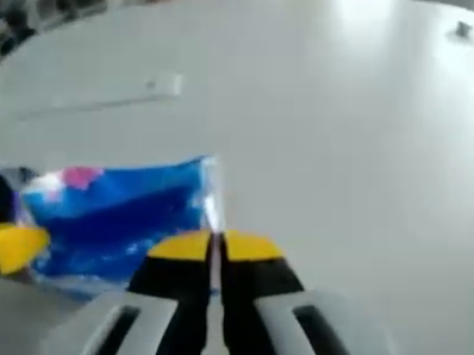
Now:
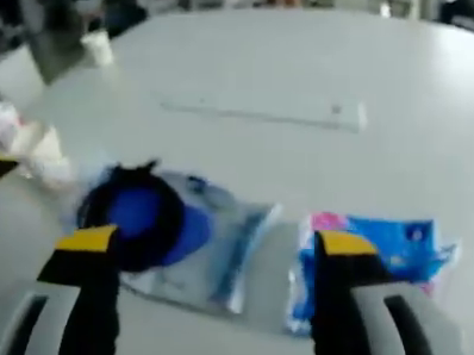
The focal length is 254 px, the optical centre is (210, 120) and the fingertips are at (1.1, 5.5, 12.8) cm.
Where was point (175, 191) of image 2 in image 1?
[9, 182]
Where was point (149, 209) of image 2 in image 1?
out of view
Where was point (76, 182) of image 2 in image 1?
out of view
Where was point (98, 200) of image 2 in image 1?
out of view
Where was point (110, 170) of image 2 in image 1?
out of view
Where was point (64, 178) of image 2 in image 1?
out of view
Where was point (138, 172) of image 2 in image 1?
out of view
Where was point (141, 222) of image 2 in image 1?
out of view
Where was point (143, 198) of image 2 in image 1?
out of view
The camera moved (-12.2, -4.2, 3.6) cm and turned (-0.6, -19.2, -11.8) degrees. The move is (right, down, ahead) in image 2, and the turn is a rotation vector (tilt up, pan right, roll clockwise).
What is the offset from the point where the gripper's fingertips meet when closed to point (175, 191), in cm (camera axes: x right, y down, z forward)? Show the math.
Match in image 1: (9, 182)
Lens distortion: too large to triangulate
Depth ≈ 23.5 cm
Right of the camera ≈ -3.3 cm
Down from the camera ≈ 6.8 cm
From the fingertips = (right, down, depth) − fingertips = (-3.3, 6.8, 23.5) − (1.1, 5.5, 12.8) = (-4.4, 1.3, 10.7) cm
Between the fingers? no
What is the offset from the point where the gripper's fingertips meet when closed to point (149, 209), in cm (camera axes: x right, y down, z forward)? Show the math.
Match in image 1: out of view, so can't triangulate
Depth ≈ 23.0 cm
Right of the camera ≈ -5.9 cm
Down from the camera ≈ 8.5 cm
From the fingertips = (right, down, depth) − fingertips = (-5.9, 8.5, 23.0) − (1.1, 5.5, 12.8) = (-7.0, 3.0, 10.2) cm
Between the fingers? no
